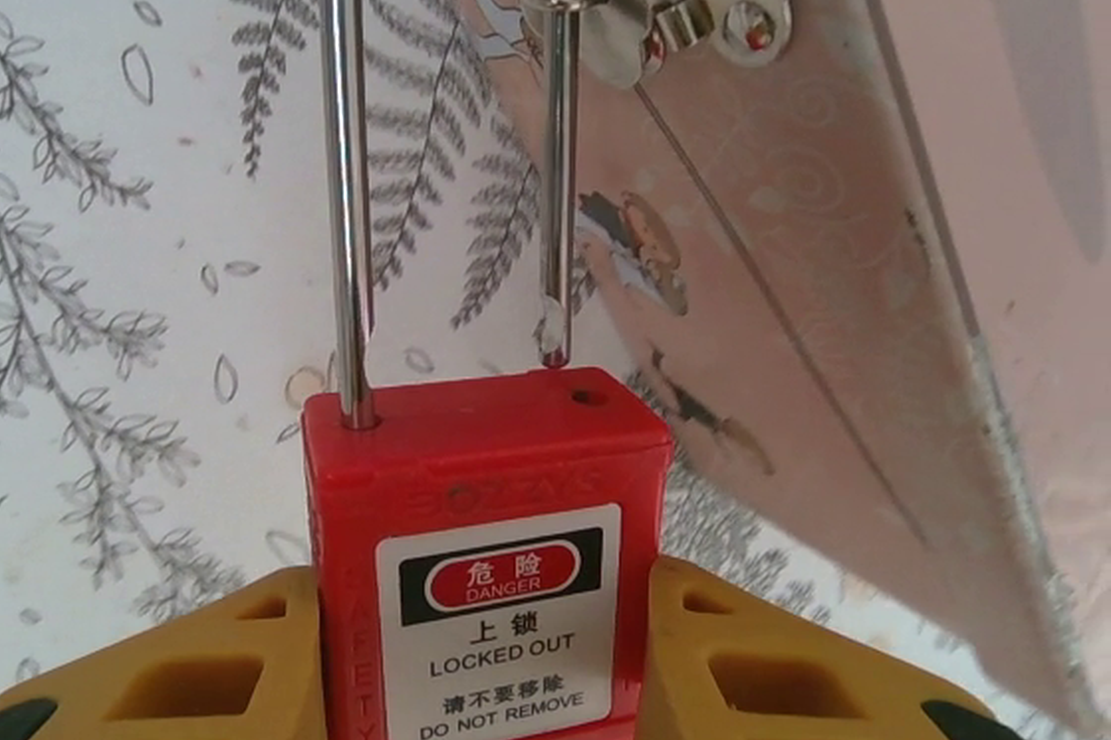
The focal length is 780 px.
Determine the physical width of the white label. Reply in plain English.
Answer: Edge to edge, the white label spans 2.5 centimetres.
How much distance lies between the shackle at x=346, y=110 and the padlock at x=487, y=508, point to point? Reply in plain English.
Answer: The distance separating the shackle at x=346, y=110 and the padlock at x=487, y=508 is roughly 4.0 centimetres.
